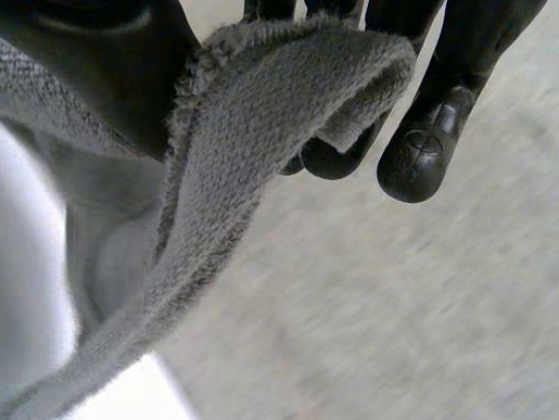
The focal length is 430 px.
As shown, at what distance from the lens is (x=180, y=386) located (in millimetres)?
567

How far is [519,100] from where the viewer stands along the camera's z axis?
523mm

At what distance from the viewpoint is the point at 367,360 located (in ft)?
1.74

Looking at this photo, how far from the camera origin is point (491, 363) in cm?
50.6

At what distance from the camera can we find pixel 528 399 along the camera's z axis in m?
0.49

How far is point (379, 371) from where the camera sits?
52.6 cm

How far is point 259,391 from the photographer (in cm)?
54.9

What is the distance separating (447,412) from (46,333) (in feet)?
1.52

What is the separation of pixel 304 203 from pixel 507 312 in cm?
27.7

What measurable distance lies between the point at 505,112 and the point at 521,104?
0.069 ft

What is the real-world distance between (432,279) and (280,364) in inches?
8.59

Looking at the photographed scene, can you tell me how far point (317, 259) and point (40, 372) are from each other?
0.33 m

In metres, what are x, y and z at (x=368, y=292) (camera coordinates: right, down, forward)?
(0.111, 0.103, 0.536)

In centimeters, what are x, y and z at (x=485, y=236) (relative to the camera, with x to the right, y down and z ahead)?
(25.0, 3.2, 51.8)

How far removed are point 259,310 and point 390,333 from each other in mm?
166

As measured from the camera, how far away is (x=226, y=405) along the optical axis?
0.56 m

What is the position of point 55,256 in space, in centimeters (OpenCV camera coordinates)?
(-28.1, 5.9, 53.4)

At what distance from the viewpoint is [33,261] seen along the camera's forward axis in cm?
49.5
